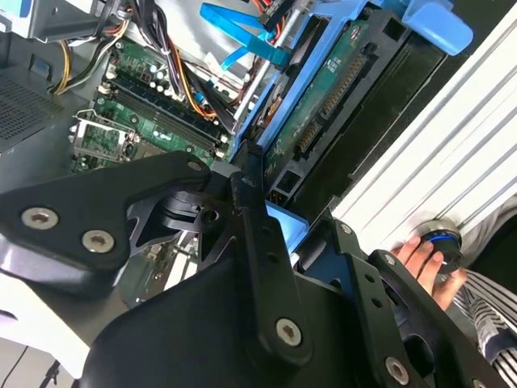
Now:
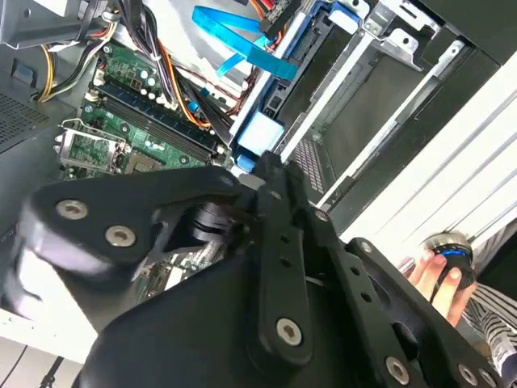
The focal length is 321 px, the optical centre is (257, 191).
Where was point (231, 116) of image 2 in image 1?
[234, 106]
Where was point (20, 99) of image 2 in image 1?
[38, 92]
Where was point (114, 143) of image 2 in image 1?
[124, 133]
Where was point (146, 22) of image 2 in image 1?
[158, 19]
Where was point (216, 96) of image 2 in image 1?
[220, 89]
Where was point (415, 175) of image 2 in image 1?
[406, 164]
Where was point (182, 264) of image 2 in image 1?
[187, 250]
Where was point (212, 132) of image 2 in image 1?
[215, 122]
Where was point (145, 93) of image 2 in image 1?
[154, 86]
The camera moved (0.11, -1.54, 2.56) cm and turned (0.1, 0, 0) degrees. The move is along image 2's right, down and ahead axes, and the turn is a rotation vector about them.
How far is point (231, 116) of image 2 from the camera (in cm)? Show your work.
In image 1: (234, 106)
Lens distortion: small
With the camera's turn undone = (234, 106) rotated by (-0.1, 0, 0) degrees = (234, 107)
Disparity in y = 107 − 116 = -9 px, too small to triangulate
Estimated depth ≈ 30.1 cm
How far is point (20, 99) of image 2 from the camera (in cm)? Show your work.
In image 1: (38, 92)
Lens distortion: small
With the camera's turn undone = (38, 92) rotated by (-0.1, 0, 0) degrees = (38, 93)
Disparity in x = 38 − 20 = 18 px
Pixels from centre = 38 − 257 = -219 px
Depth = (focal length × move right − pixels from centre × move ahead) ÷ disparity = (321 × 0.11 − (-219) × 2.56) ÷ 18 = (35.31 − (-560.64)) ÷ 18 = 595.95 ÷ 18 = 33.1 cm
